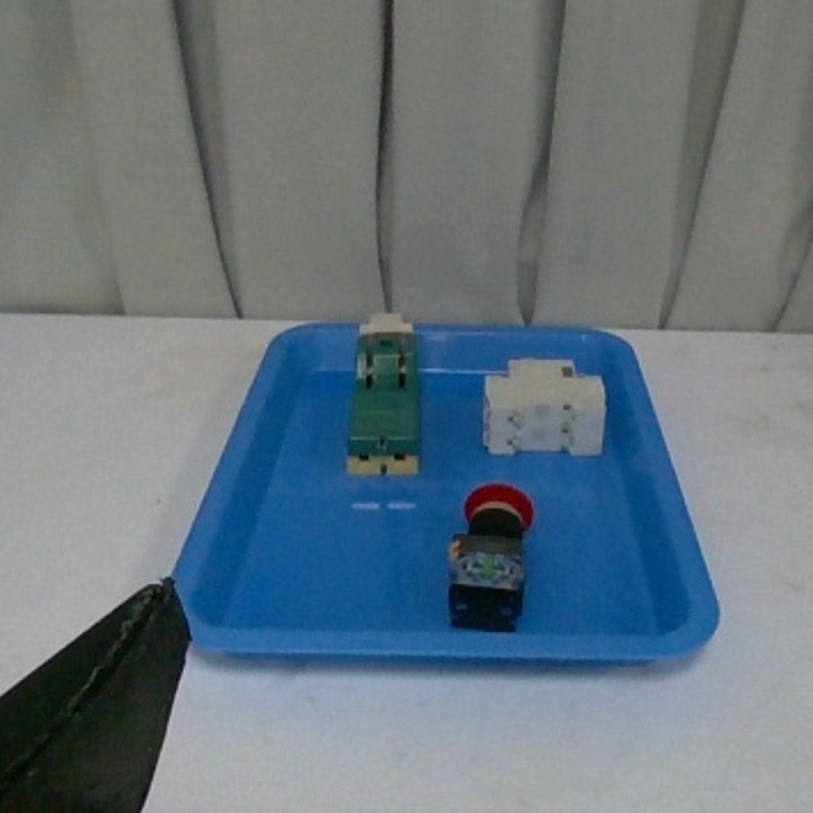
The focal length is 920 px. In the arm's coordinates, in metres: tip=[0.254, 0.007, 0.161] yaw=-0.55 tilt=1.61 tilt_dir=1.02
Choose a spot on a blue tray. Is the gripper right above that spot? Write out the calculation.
Blue tray: pixel (308, 557)
Going straight down, the gripper lands: below the image
Gap right in the image ≈ -0.085 m
Gap up in the image ≈ 0.324 m
Image right, in the arm's axes = (cos(yaw), sin(yaw)) = (cos(-0.55), sin(-0.55)) = (0.853, -0.523)
Image up, in the arm's axes = (-sin(yaw), cos(yaw)) = (0.523, 0.853)
Move = gap right · image right + gap up · image up = -0.085 · (0.853, -0.523) + 0.324 · (0.523, 0.853) = (0.097, 0.321) m
Goal = tip + move = (0.254, 0.007) + (0.097, 0.321) = (0.351, 0.328) m
Length of the move = √(0.097² + 0.321²) = 0.335 m
Lined up (within 0.02 m)? 0.335 ≥ 0.02, so no
